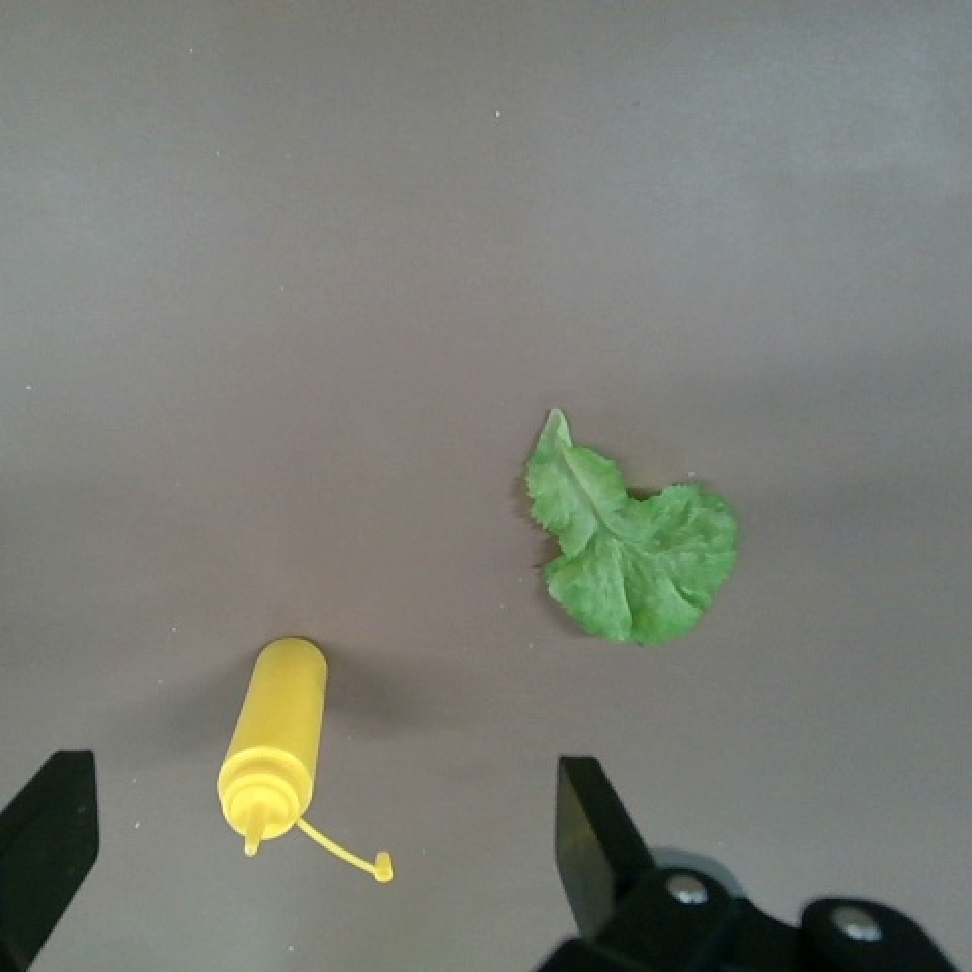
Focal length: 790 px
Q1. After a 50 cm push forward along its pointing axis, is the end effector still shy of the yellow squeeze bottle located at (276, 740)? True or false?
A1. False

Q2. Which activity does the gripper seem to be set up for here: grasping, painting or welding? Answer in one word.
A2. Grasping

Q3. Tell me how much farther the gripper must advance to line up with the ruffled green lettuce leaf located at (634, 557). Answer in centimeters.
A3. About 32.6 cm

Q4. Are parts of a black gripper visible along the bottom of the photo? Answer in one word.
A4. Yes

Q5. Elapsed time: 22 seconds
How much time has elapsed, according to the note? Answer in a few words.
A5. 22 seconds

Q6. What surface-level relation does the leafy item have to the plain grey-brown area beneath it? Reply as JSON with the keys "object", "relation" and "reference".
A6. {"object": "lettuce leaf", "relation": "on", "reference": "grey-brown surface"}

